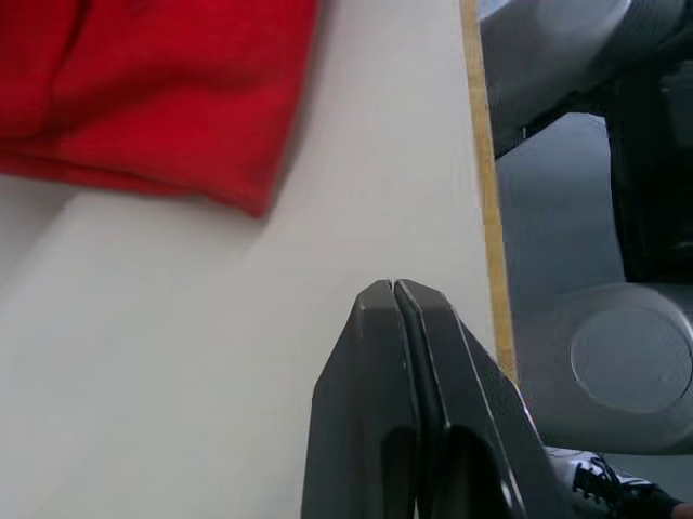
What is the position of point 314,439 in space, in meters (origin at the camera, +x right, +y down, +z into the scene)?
(-0.005, 0.027, 0.063)

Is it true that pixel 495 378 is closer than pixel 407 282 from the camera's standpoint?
Yes

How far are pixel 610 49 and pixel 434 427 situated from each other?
315 millimetres

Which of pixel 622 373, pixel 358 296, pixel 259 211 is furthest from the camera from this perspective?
pixel 622 373

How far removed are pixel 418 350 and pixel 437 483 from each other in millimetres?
19

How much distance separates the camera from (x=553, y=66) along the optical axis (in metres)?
0.29

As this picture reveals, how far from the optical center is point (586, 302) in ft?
0.91

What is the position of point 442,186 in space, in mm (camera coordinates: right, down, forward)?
(27, -20, 118)

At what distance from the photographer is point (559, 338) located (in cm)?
27.3

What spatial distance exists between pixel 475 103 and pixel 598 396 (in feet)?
0.70

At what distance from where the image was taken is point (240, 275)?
117 millimetres

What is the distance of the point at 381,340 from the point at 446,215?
0.189 feet

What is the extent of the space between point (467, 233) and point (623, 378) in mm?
205

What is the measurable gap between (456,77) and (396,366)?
0.10 m

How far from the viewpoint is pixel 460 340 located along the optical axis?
6.9cm

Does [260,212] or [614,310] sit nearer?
[260,212]

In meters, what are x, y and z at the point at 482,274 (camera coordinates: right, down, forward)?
(0.034, 0.004, 0.107)

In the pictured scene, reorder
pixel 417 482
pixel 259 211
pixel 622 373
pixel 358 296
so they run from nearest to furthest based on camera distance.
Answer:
pixel 417 482 < pixel 358 296 < pixel 259 211 < pixel 622 373

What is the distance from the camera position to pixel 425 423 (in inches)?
2.31

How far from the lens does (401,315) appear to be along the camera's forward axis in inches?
2.91

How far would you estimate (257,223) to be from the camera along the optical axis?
0.399 ft

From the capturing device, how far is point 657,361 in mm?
243

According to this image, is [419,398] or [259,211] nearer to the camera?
[419,398]
